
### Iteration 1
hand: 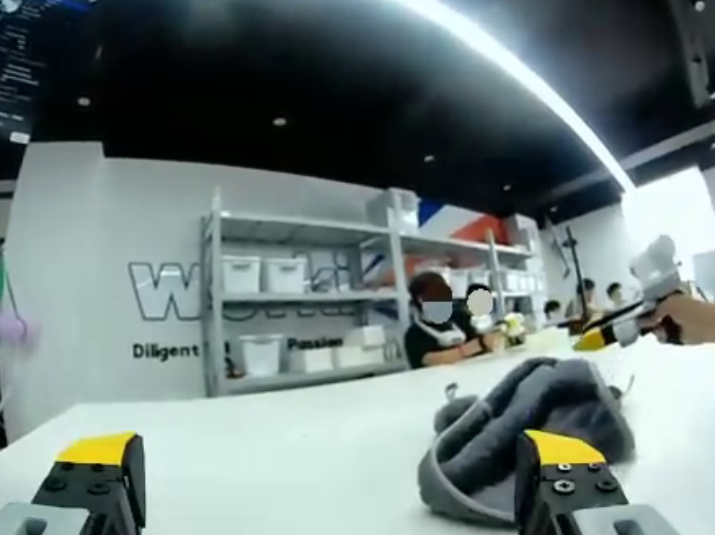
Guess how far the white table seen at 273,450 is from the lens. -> 0.42 metres.
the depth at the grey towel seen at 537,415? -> 0.28 metres.
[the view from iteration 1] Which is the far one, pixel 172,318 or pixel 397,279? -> Pixel 397,279.

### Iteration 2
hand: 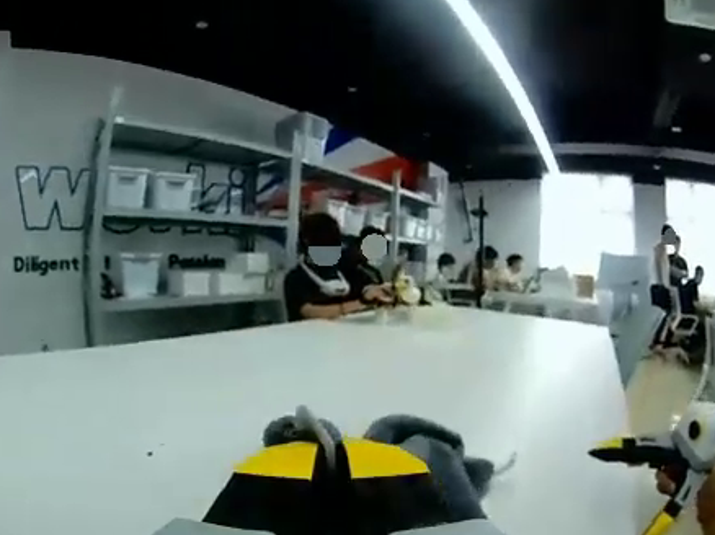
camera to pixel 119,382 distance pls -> 0.58 metres.
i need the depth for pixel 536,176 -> 5.39 metres.

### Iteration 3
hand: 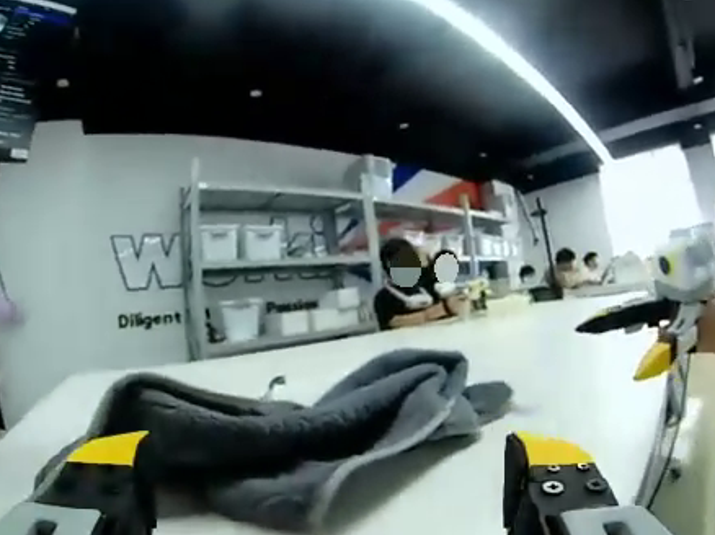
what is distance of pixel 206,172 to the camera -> 2.84 metres.
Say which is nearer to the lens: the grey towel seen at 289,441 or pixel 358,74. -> The grey towel seen at 289,441.
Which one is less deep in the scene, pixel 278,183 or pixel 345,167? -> Pixel 278,183.
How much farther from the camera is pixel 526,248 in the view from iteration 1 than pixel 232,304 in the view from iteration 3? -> 2.17 metres.

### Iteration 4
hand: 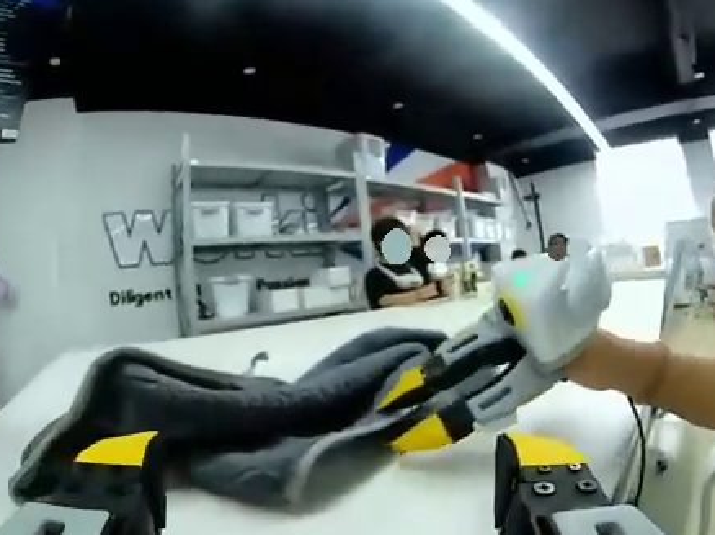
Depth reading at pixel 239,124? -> 3.01 metres.
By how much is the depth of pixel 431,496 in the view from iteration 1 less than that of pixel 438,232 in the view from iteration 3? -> 4.28 metres.
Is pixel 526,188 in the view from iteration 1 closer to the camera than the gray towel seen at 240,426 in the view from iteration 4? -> No.

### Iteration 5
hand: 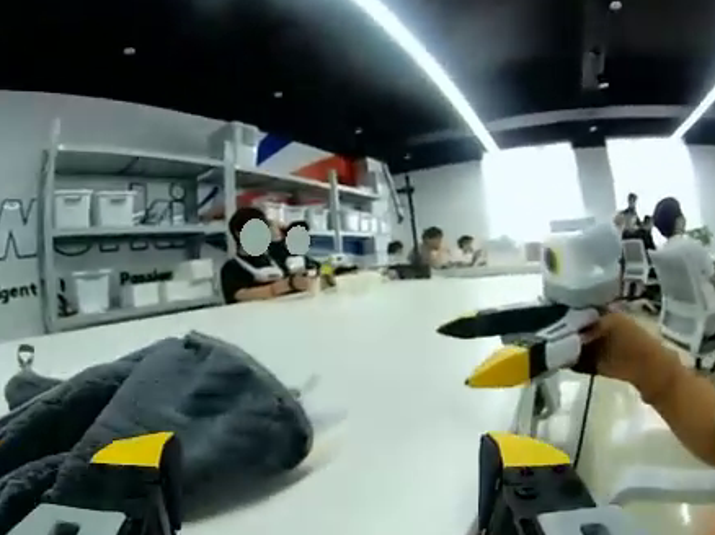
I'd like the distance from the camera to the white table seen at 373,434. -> 0.26 metres.

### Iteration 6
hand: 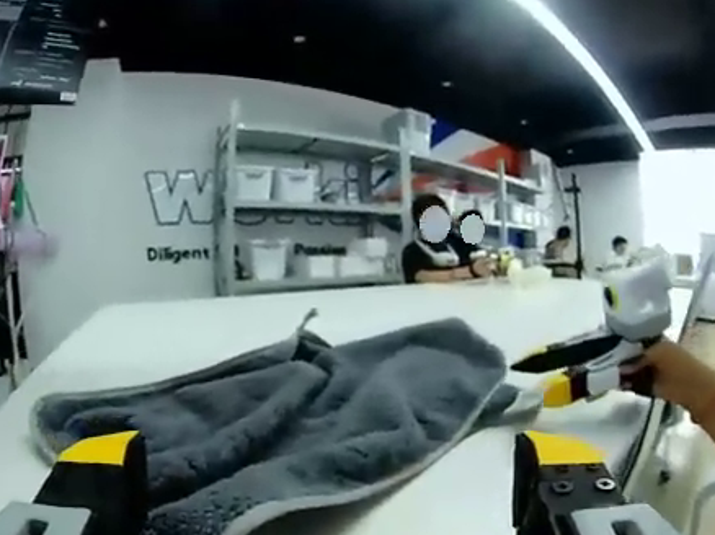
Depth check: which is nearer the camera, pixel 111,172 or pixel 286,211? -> Pixel 111,172.
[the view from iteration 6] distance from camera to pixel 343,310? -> 0.91 metres.
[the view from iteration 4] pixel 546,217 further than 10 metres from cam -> No.
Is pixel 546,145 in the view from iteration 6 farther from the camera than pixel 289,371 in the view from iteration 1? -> Yes.
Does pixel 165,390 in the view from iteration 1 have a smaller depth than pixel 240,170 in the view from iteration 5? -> Yes.
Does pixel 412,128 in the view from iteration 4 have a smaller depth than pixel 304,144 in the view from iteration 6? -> No.
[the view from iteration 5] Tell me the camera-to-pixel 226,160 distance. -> 2.62 metres.
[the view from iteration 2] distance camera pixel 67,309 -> 1.83 metres.
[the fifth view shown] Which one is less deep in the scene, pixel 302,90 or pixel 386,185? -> Pixel 302,90.
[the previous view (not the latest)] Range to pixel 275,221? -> 3.10 metres.
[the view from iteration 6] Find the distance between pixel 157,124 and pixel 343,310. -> 2.53 metres.
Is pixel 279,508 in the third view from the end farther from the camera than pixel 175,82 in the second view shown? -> No.
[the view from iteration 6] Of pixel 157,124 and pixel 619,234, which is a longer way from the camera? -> Pixel 619,234.
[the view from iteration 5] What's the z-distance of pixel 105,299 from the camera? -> 1.91 metres.
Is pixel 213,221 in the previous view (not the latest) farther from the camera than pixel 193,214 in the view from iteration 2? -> Yes.
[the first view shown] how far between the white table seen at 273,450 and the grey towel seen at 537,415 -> 0.34 metres.
